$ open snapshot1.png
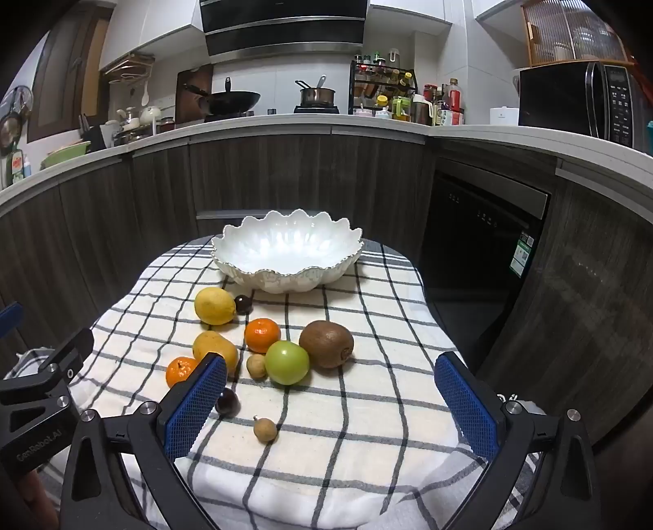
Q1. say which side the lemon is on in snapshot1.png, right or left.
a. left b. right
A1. a.

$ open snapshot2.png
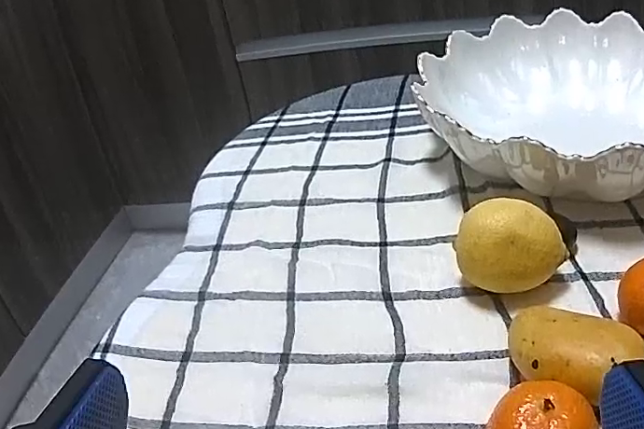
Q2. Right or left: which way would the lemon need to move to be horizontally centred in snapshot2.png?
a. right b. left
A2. b.

